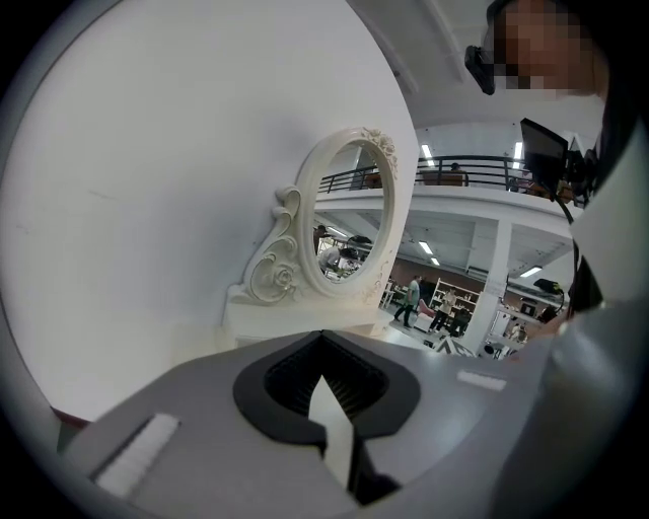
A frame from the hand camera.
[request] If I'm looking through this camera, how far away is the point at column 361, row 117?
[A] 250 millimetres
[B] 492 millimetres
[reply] B
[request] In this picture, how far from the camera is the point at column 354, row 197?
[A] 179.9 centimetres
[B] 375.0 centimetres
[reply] B
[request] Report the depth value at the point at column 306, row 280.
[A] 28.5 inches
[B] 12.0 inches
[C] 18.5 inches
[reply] C
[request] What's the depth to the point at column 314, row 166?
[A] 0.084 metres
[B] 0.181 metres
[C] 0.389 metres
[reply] C
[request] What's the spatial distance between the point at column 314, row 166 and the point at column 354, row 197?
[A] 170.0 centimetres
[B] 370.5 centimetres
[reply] B
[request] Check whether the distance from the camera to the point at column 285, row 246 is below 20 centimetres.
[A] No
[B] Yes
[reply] A
